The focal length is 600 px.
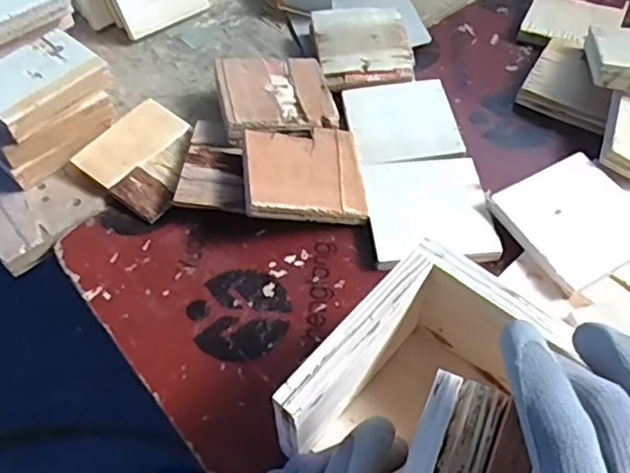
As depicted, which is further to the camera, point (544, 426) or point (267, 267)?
point (267, 267)

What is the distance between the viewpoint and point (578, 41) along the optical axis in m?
0.55

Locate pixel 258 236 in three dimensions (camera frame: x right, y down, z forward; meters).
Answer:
(-0.042, 0.000, 0.446)

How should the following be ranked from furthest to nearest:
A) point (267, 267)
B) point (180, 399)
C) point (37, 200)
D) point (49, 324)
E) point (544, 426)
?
1. point (49, 324)
2. point (37, 200)
3. point (267, 267)
4. point (180, 399)
5. point (544, 426)

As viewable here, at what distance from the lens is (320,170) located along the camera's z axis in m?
0.45

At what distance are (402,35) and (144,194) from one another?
27.0cm

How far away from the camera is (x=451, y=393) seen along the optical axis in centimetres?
27.1

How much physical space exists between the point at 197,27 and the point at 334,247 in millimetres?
291

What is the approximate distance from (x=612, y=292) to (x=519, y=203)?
0.286ft

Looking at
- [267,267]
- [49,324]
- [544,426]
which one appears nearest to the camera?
[544,426]

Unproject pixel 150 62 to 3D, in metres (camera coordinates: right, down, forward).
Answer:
(-0.154, -0.162, 0.562)

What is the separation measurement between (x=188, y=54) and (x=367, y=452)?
16.51 inches

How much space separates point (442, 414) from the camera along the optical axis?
0.27m

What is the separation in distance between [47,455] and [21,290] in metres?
0.31

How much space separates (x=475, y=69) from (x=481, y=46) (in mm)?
38

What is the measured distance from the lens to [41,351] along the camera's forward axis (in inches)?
43.37

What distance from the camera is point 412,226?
43.7cm

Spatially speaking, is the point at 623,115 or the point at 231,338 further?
the point at 623,115

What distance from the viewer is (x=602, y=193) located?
43.8cm

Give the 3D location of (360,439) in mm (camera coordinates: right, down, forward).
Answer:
(22, 97, 286)

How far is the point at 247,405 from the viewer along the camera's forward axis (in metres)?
0.38

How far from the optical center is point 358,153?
0.48 m
